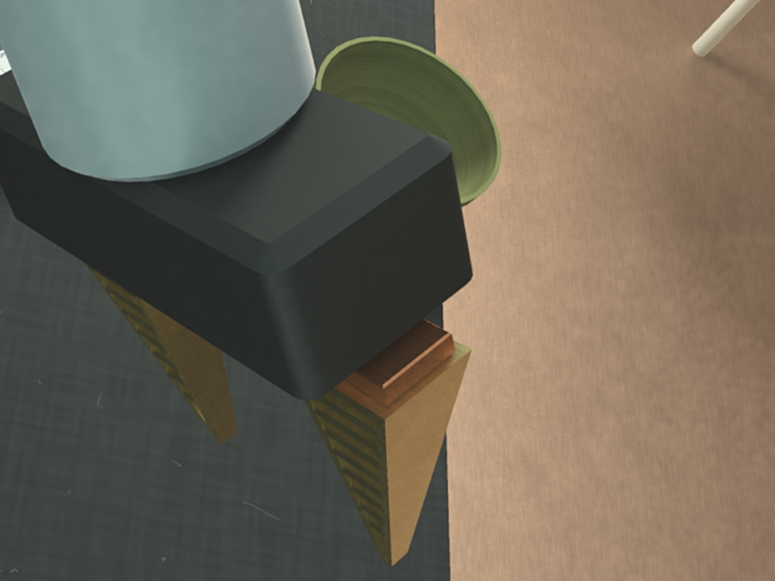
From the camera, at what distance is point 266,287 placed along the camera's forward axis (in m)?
0.244

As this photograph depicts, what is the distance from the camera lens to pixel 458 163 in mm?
810

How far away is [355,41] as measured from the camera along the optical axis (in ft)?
2.558

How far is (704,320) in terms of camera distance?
1.805 metres

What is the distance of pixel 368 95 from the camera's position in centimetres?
81.3

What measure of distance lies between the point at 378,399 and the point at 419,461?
3.7 centimetres

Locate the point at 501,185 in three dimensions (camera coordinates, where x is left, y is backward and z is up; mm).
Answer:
(-158, -1761, 146)

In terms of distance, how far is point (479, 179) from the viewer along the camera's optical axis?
2.584 ft

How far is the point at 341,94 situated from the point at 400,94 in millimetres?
43

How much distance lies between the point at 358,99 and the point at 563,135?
110.5 cm

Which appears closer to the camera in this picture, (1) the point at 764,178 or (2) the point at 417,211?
(2) the point at 417,211

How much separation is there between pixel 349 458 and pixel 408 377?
4.2 centimetres

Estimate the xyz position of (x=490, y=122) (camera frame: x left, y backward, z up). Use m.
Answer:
(-0.065, -0.799, 0.106)

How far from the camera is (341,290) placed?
25.4 cm

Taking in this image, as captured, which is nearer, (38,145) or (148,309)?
(38,145)

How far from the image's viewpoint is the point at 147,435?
638 millimetres

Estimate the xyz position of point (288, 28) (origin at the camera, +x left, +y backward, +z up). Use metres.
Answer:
(0.021, -0.266, 0.055)

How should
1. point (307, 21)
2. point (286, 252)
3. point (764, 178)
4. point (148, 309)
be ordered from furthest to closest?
point (764, 178), point (307, 21), point (148, 309), point (286, 252)

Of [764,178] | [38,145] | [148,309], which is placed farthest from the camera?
[764,178]

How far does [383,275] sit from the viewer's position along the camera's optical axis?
26.2cm

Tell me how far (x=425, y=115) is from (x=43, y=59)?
0.583 meters

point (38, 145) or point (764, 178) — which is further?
point (764, 178)
